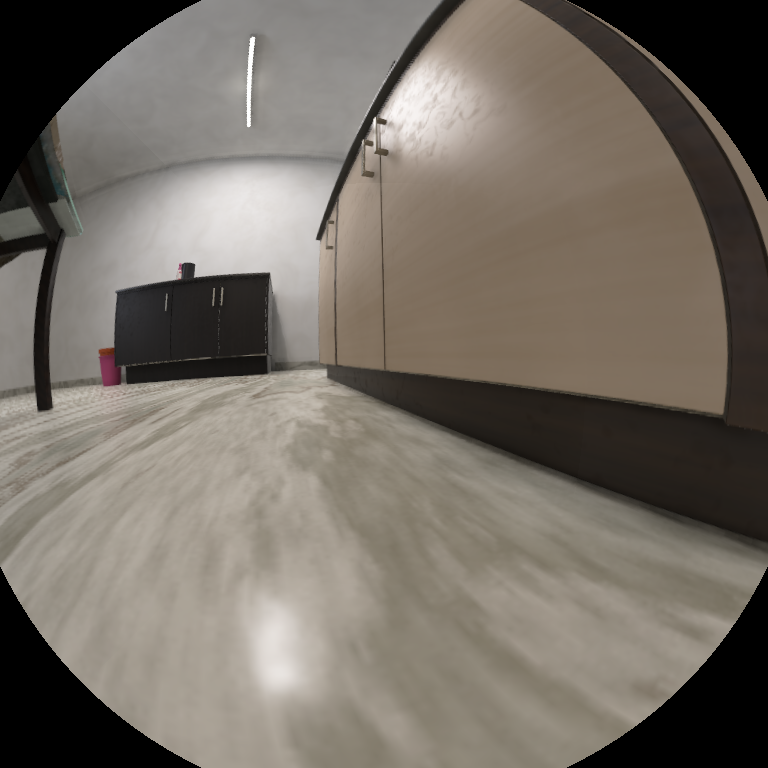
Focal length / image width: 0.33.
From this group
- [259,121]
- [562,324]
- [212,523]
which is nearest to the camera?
[212,523]

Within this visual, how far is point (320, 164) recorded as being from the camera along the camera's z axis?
89.96 inches

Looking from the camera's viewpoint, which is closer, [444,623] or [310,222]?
[444,623]

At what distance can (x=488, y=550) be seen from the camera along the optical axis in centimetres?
11.9

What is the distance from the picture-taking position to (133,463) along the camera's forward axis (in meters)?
0.19

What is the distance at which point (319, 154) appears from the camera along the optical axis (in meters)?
2.19

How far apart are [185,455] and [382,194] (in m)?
0.59

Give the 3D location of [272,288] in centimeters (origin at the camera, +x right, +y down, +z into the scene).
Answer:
(-106.0, -90.8, 216.2)

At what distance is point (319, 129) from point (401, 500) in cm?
334.1

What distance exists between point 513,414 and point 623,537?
0.18 m

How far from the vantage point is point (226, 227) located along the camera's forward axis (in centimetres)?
202.3

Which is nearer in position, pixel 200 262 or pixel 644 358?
pixel 644 358

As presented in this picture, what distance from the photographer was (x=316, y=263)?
2.46 m

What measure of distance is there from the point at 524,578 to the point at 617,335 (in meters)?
0.16

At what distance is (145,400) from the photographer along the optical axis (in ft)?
2.12

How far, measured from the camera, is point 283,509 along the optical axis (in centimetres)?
16.7

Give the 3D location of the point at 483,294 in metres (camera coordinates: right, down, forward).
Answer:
(0.101, -0.091, 0.236)

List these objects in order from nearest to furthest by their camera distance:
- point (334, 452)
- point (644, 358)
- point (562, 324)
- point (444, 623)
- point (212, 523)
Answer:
point (444, 623), point (644, 358), point (212, 523), point (562, 324), point (334, 452)

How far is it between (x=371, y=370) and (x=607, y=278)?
0.61m

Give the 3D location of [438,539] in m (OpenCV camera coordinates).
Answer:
(0.034, 0.096, 0.136)

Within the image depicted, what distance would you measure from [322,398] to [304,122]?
3.01 m

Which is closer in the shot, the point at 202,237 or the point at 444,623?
the point at 444,623

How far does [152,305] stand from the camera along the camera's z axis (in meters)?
1.39
